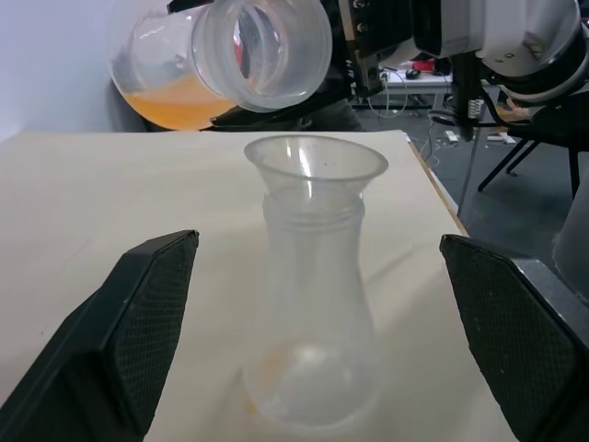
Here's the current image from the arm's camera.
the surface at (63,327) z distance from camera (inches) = 2.4
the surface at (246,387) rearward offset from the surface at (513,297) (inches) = 5.7
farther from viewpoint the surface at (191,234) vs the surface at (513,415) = surface at (191,234)
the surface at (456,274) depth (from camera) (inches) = 3.7
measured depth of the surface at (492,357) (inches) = 3.0
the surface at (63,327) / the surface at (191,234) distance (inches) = 1.7
